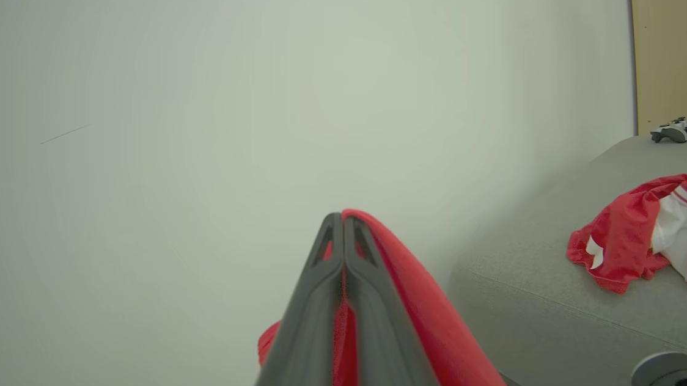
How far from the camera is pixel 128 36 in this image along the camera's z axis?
0.562 meters

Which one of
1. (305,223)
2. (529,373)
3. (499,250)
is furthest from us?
(305,223)

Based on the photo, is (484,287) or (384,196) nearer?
(484,287)

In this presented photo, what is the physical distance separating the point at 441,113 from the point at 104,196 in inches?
35.30

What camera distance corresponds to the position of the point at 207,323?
68.1cm

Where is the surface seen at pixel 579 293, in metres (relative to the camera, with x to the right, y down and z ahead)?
(0.412, 0.175, 0.485)

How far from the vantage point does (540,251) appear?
60.3 centimetres

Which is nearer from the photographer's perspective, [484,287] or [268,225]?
[484,287]

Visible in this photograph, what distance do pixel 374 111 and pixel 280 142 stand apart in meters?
0.277

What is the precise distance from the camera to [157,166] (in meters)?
0.615

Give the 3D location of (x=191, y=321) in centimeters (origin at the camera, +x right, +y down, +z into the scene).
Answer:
(-35.0, 29.7, 66.4)

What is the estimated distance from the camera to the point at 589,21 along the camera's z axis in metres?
1.252

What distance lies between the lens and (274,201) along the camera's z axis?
0.733 m

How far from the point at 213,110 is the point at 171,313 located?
0.462 meters

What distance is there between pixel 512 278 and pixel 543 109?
2.927 feet

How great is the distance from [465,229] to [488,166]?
0.803ft

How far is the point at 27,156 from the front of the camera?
509 mm

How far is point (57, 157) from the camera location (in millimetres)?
531

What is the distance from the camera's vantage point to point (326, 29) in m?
0.740

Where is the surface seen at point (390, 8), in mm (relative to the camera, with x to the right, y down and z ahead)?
(129, -501, 799)

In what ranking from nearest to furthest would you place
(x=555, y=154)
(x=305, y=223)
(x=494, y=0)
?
1. (x=305, y=223)
2. (x=494, y=0)
3. (x=555, y=154)

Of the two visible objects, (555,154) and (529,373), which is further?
(555,154)

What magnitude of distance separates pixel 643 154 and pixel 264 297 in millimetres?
1210
